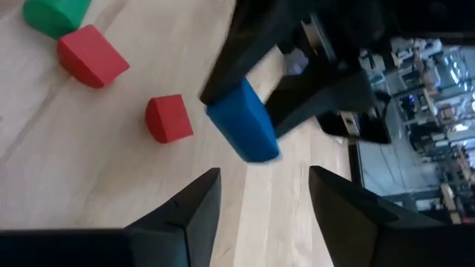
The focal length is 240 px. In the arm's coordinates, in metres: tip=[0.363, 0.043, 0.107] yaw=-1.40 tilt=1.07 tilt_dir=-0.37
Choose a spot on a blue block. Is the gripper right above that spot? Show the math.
Blue block: at (244, 132)
Where the gripper would land: (149, 210)
Gap right in the picture ≈ -0.020 m, after correcting for the viewing angle (in raw pixels, the point is right of the landing spot)
Gap up in the picture ≈ 0.012 m
Picture right, in the arm's axes = (cos(yaw), sin(yaw)) = (cos(-1.40), sin(-1.40)) = (0.170, -0.985)
Picture up, in the arm's axes = (-sin(yaw), cos(yaw)) = (0.985, 0.170)
Move = gap right · picture right + gap up · picture up = -0.020 · (0.170, -0.985) + 0.012 · (0.985, 0.170) = (0.008, 0.022) m
New position = tip + move = (0.363, 0.043) + (0.008, 0.022) = (0.371, 0.065) m
Distance to move = √(0.008² + 0.022²) = 0.023 m
Lined up (within 0.02 m)? 0.023 ≥ 0.02, so no
